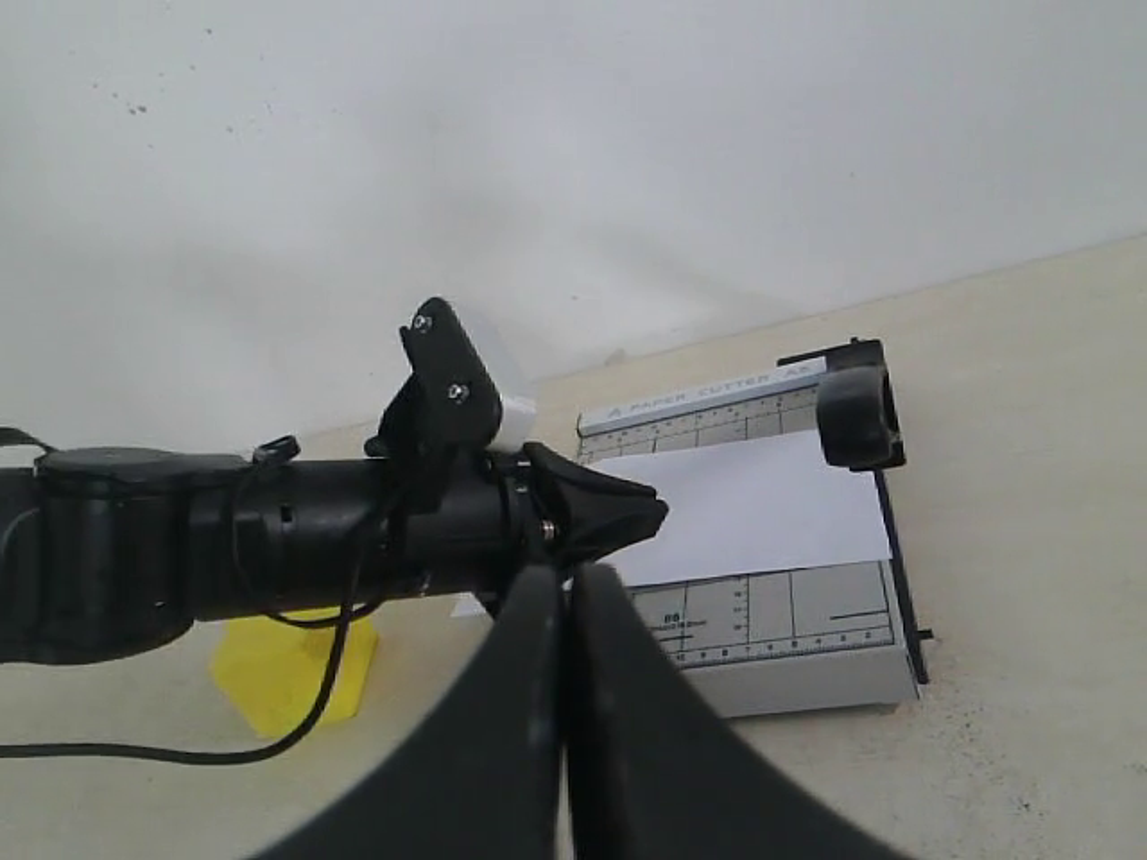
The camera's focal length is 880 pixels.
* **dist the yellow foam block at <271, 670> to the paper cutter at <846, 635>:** 11.9 in
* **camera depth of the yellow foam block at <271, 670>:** 18.9 in
